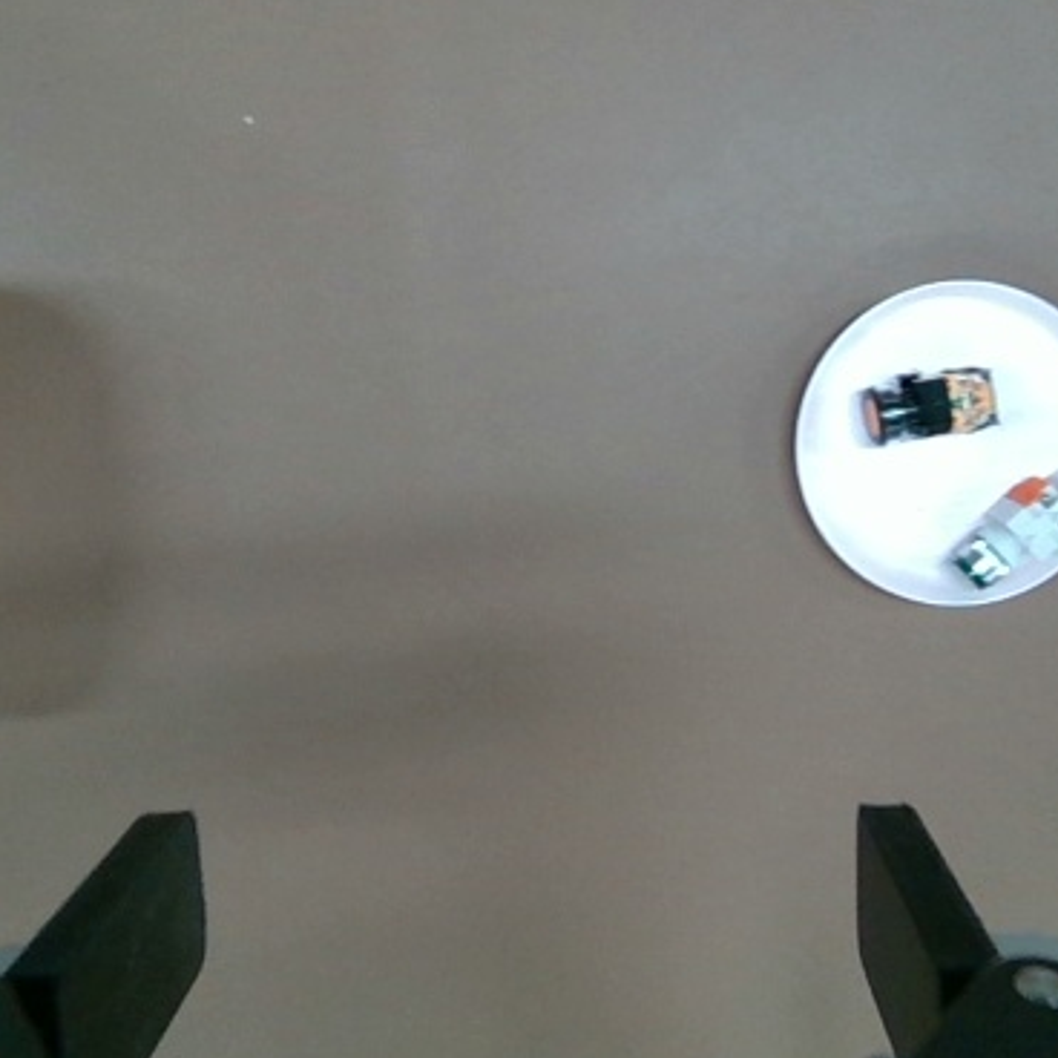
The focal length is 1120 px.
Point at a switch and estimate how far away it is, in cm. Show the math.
Pixel: (930, 409)
Edge pixels: (862, 414), (993, 396)
Size in pixels = √((993 − 862)² + (414 − 396)²) = 132 px
Actual size ≈ 7.3 cm
Distance = focal length × actual size ÷ size in pixels = 1120 × 7.3 ÷ 132 = 61.9 cm
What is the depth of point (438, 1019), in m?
0.680
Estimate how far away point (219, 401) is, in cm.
64.9
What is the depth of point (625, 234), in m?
0.638
